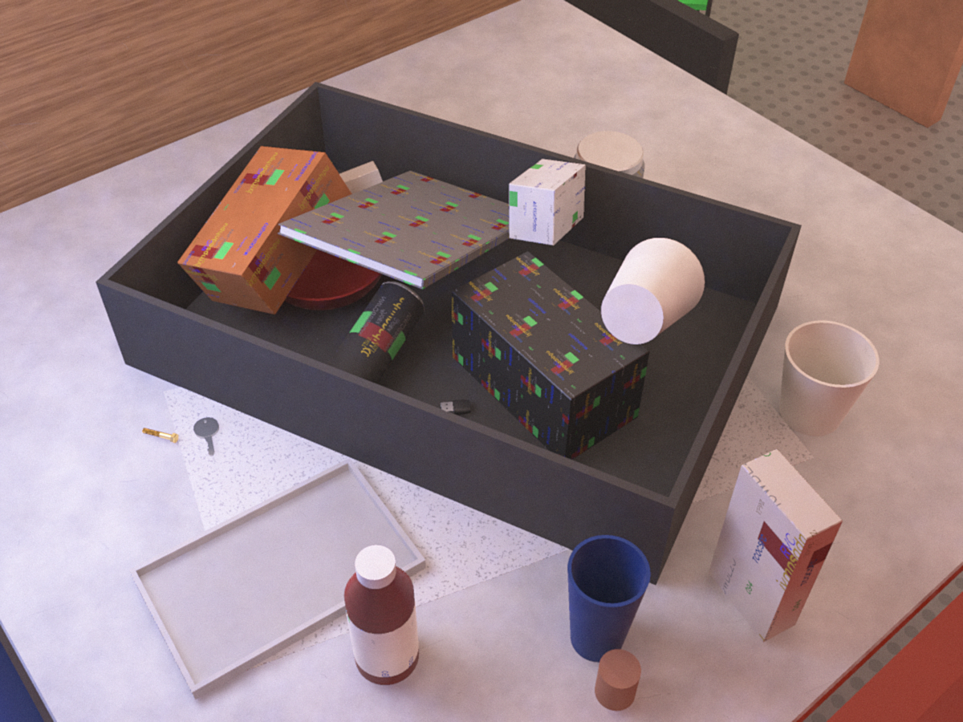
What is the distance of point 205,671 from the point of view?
2.875 ft

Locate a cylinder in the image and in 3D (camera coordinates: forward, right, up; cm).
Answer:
[617, 679], at (83.4, 10.8, -25.4)

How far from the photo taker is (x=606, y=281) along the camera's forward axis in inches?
47.49

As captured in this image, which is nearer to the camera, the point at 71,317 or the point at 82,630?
the point at 82,630

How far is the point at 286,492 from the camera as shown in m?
0.988

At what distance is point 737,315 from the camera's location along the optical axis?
3.835 feet

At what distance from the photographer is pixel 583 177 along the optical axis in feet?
3.737

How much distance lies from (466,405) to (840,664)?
1.391ft

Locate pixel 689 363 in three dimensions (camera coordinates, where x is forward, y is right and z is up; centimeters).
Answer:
(112.0, 22.3, -0.2)

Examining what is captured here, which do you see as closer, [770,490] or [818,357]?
[770,490]

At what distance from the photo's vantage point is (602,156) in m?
1.214

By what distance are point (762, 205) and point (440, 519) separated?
24.05 inches

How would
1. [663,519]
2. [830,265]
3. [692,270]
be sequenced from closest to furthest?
1. [663,519]
2. [692,270]
3. [830,265]

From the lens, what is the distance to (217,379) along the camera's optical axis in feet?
3.444

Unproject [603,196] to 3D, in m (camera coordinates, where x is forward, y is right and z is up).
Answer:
(1.179, 0.137, 0.186)

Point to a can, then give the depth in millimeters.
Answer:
(379,332), 1057 millimeters

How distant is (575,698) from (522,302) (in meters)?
0.381

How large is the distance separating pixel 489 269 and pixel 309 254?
22.5cm

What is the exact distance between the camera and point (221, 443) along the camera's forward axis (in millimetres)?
1045
